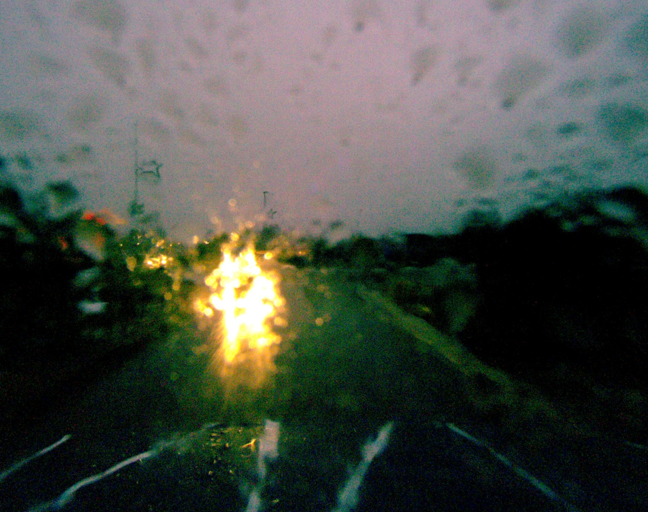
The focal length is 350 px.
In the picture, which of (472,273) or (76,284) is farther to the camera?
(76,284)

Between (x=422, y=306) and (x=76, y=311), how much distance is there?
8.59 m

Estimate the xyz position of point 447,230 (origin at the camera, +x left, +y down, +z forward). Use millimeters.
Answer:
(-13169, -2786, 40181)

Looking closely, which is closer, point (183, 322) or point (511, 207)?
point (511, 207)

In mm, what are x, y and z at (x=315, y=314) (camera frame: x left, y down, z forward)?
(268, 1432, 8545)

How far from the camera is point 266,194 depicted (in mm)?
40560

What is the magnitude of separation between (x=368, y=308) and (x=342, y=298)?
5.41 ft

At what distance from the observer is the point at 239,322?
764cm

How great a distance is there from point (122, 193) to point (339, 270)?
1201cm

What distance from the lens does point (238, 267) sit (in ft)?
52.7

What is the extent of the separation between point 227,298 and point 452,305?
35.0 feet

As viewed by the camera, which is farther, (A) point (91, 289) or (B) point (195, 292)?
(A) point (91, 289)

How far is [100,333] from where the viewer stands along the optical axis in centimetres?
480

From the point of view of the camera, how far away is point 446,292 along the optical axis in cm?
869

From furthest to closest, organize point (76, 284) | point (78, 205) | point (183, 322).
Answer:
1. point (78, 205)
2. point (76, 284)
3. point (183, 322)

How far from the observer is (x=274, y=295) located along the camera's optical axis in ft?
39.1

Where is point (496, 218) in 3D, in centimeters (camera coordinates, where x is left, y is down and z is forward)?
(-212, -47, 471)

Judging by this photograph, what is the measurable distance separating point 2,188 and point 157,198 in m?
6.28

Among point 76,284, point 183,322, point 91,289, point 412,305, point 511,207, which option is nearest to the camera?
point 511,207

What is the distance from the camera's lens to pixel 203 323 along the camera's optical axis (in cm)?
750

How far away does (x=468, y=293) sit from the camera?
4.79 meters

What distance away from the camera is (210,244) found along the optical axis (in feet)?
212

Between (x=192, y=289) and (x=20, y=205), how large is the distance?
837cm
